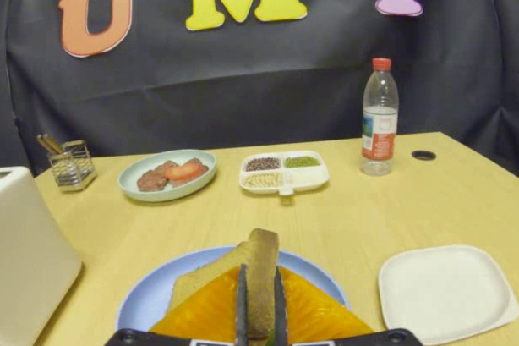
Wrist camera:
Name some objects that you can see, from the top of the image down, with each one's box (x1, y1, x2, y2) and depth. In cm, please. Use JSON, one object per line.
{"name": "plastic bottle", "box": [361, 58, 399, 175], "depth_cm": 43.5}
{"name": "metal wire basket", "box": [48, 140, 96, 192], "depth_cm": 47.2}
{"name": "white divided tray", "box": [239, 151, 329, 195], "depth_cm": 47.3}
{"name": "white square plate", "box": [379, 245, 519, 346], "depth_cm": 19.5}

